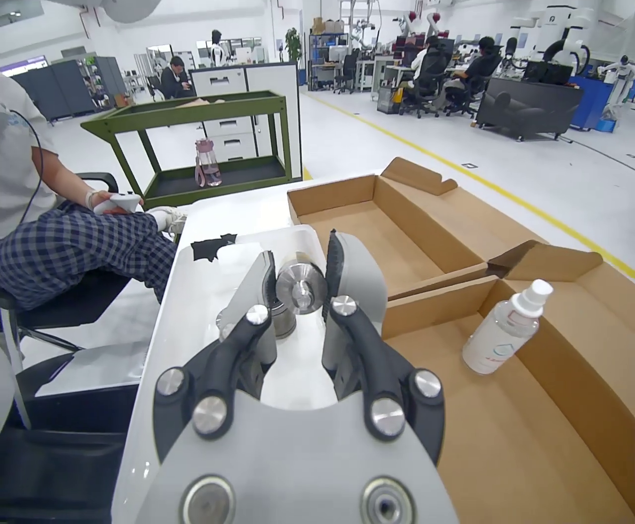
Question: Planning a pinch grasp on the white spray bottle: how wide is it?
(a) 41 millimeters
(b) 73 millimeters
Answer: a

Question: What's the camera's distance to the green cart?
(a) 431 millimeters
(b) 844 millimeters
(c) 1653 millimeters
(d) 3239 millimeters
Answer: b

Question: i need the depth for the white spray bottle
(a) 211 millimeters
(b) 435 millimeters
Answer: a

